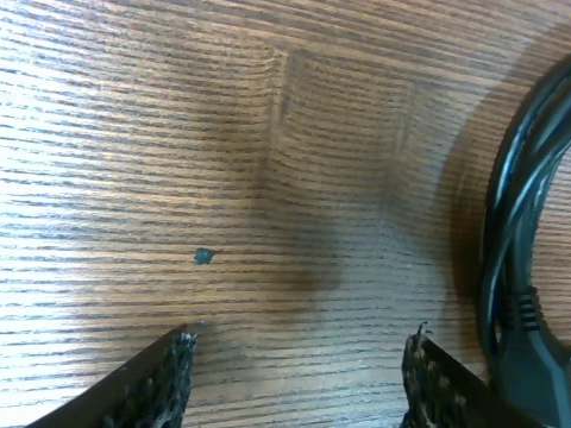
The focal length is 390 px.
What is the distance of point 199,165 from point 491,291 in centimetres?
9.6

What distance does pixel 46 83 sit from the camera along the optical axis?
81 mm

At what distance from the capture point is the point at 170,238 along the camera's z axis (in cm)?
9.4

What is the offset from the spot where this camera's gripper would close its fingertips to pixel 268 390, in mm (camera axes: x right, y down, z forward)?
(-8, 17, 15)

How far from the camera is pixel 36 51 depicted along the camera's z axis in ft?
0.259

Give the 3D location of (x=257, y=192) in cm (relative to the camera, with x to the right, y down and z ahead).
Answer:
(-0.7, -0.6, 9.8)

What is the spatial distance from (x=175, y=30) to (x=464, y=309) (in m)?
0.119

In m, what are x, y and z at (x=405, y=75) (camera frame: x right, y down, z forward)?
(0.033, -0.038, 0.104)

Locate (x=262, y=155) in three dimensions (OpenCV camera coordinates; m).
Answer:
(-0.006, -0.015, 0.096)

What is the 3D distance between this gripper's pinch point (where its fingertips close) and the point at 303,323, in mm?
15

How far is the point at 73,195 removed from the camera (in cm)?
8.6

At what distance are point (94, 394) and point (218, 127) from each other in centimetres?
5.9

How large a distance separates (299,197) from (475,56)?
0.220ft

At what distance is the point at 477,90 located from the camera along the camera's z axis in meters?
0.112

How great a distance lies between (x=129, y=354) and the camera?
0.096 m

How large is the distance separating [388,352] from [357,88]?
8.1cm

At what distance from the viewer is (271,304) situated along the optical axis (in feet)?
0.345

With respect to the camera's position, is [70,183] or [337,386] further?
[337,386]

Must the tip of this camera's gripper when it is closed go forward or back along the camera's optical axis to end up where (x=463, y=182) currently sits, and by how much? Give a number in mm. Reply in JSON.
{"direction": "forward", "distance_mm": 22}

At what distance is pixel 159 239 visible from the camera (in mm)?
93

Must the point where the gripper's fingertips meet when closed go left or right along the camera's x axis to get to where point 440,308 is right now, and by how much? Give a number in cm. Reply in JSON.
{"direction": "right", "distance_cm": 4.7}

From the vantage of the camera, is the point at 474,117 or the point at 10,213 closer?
the point at 10,213

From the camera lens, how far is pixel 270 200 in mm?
99

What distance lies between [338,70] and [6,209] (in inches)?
3.22
